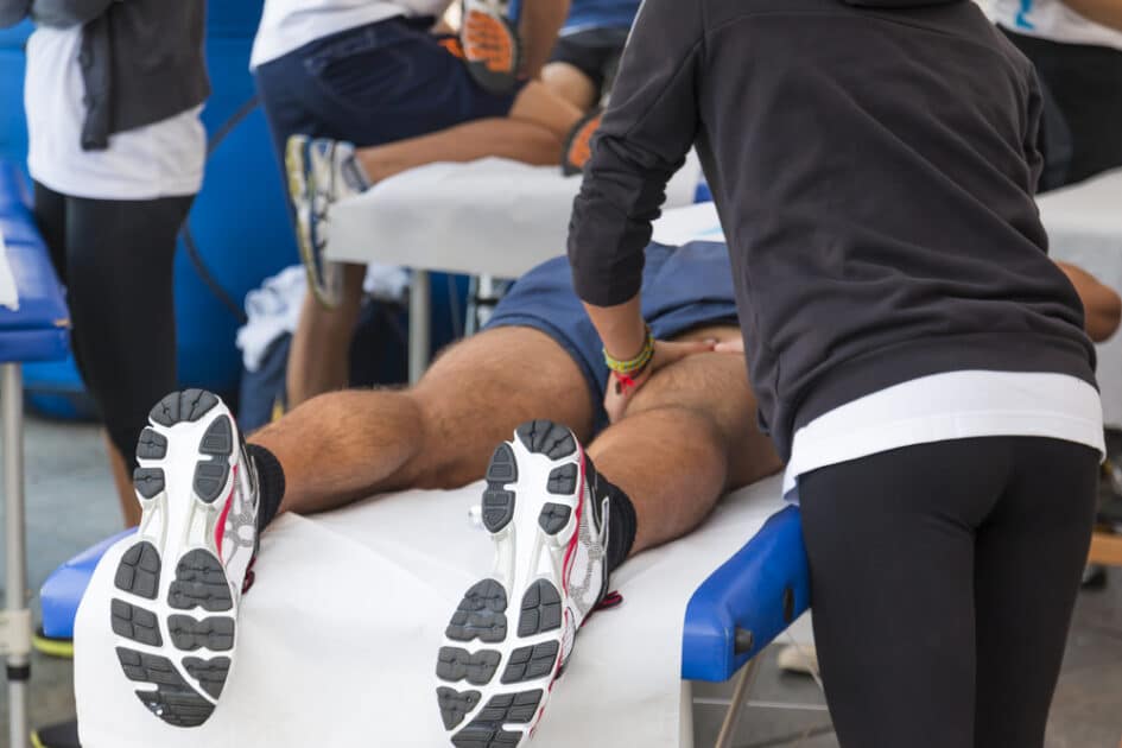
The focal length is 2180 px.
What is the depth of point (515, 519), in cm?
185.7
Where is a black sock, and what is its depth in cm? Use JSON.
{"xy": [615, 515], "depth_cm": 201.1}
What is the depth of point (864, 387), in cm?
185.4
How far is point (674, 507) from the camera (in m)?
2.135
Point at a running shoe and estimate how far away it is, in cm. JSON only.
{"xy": [187, 558], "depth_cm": 186.3}
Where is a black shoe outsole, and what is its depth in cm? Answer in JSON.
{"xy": [187, 582], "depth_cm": 186.1}
